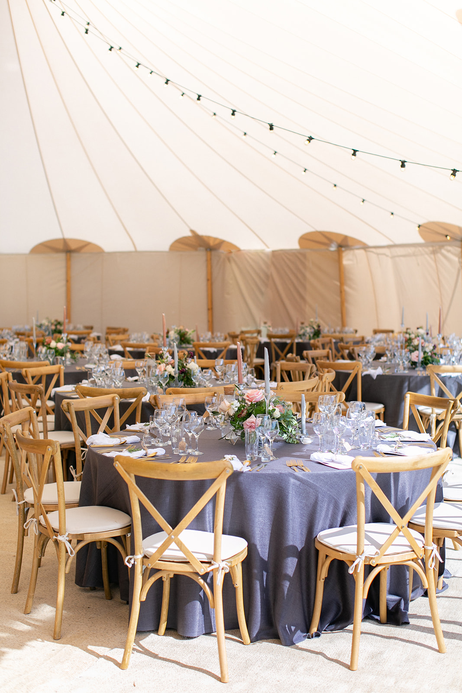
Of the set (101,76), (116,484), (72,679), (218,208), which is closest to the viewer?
(72,679)

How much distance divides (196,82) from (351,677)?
25.3 ft

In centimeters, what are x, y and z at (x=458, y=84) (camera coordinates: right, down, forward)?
(246, -283, 645)

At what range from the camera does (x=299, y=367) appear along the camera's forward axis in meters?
6.18

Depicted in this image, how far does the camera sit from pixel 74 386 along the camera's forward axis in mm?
5250

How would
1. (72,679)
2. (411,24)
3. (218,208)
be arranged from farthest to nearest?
(218,208)
(411,24)
(72,679)

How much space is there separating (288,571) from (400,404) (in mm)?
3961

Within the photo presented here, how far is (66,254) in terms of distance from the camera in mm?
14688

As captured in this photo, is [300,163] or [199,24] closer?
[199,24]

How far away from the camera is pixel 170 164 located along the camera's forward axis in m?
10.5

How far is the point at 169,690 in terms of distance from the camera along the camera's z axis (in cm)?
246

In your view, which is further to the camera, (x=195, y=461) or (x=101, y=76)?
(x=101, y=76)

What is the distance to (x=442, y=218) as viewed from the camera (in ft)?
35.6

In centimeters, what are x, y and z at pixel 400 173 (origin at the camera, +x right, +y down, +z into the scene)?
(254, -259, 891)

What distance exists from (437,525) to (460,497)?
47 cm

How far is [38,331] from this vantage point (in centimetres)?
1174

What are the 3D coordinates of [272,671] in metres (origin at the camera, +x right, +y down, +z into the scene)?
(0.18, 1.40, 2.57)

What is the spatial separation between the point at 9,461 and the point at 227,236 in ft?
30.4

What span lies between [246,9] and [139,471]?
6061mm

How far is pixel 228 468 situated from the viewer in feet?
7.97

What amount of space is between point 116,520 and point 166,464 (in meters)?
0.72

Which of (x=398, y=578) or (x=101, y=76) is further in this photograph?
(x=101, y=76)

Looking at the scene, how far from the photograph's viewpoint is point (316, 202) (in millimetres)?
11000
